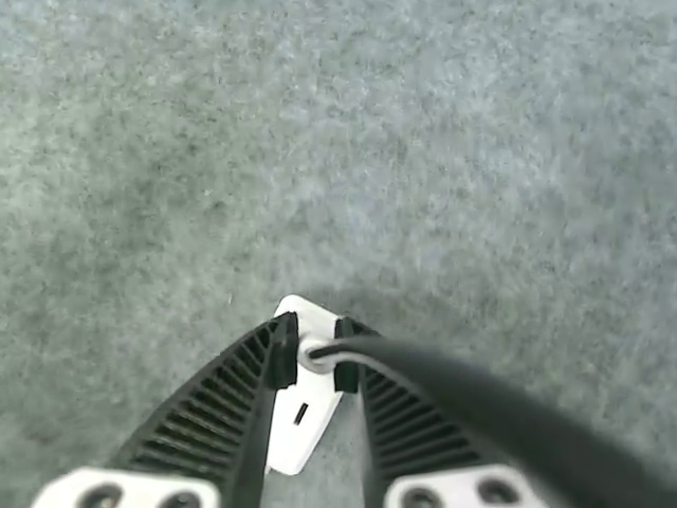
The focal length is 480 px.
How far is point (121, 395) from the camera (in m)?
0.174
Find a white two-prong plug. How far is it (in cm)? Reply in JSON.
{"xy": [304, 410], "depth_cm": 16.5}
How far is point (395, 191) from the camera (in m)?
0.178
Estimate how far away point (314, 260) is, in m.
0.175
